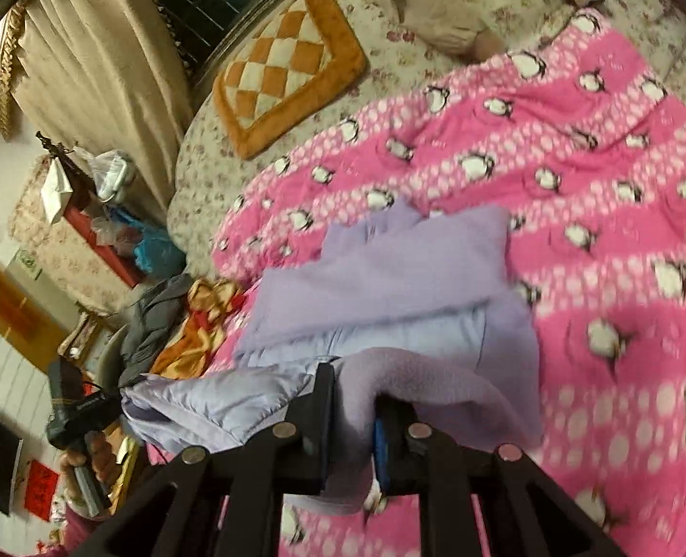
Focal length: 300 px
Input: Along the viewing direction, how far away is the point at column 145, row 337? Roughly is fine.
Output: About 67 cm.
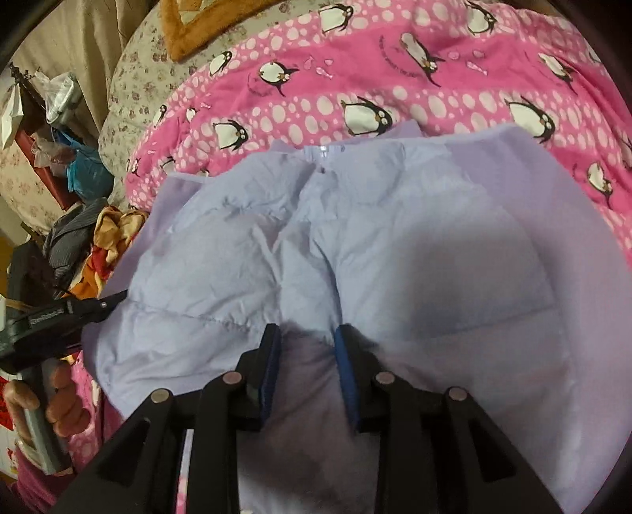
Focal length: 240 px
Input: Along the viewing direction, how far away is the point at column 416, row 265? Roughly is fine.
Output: About 10 cm.
